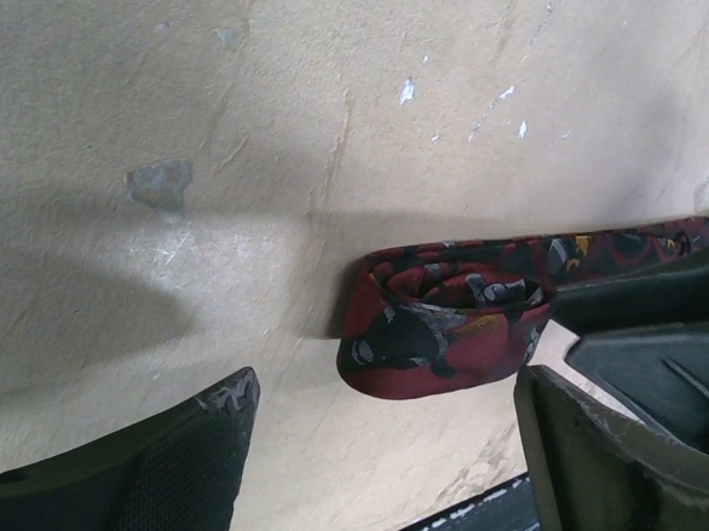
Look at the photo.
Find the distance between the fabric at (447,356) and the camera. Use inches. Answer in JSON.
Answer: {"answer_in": 7.1}
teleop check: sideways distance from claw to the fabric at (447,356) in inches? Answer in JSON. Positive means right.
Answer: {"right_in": 0.6}
